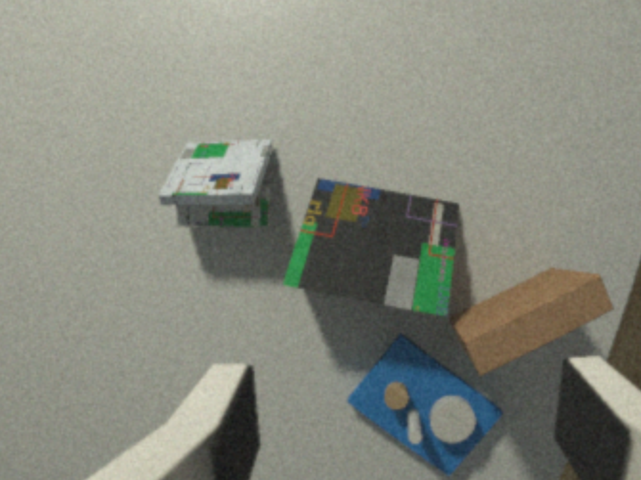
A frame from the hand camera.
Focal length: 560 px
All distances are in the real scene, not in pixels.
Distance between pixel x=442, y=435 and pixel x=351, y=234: 16 cm
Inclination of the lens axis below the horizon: 82 degrees
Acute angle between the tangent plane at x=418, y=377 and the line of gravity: 89 degrees
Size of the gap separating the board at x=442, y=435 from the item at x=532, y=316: 2 cm
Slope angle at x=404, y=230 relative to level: 37 degrees
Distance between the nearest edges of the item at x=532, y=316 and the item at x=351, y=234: 1 cm
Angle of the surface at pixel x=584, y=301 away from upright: 90 degrees
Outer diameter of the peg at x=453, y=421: 3 cm
